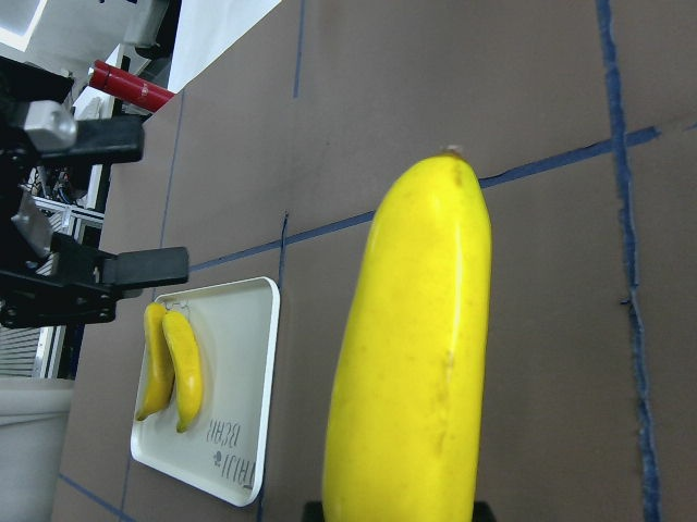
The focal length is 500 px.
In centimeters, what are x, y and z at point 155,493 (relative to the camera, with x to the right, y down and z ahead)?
(-29.1, 35.0, 75.1)

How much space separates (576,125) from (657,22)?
83mm

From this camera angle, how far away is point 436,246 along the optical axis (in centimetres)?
12.8

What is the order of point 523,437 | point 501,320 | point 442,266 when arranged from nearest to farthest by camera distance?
point 442,266, point 523,437, point 501,320

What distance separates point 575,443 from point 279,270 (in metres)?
0.400

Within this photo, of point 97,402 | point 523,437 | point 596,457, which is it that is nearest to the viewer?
point 596,457

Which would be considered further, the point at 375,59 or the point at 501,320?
the point at 375,59

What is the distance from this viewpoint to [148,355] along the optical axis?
31.12 inches

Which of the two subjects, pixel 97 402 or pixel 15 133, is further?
pixel 97 402

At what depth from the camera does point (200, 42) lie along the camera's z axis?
1.232 meters

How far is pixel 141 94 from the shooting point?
1200 millimetres

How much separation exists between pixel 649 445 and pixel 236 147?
67.5 cm

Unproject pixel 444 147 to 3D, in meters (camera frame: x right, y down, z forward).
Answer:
(0.089, -0.105, 0.470)

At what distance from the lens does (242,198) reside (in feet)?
2.442

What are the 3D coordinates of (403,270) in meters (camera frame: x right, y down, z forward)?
(0.014, 0.003, 0.128)

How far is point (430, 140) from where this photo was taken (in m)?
0.485

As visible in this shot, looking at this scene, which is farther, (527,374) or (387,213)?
(527,374)

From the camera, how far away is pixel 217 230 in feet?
2.573

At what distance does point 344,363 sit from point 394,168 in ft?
1.331

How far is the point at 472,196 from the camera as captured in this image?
0.141m

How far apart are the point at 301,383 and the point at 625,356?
336mm

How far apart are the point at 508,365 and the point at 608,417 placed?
0.251 ft

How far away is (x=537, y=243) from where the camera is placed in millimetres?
380
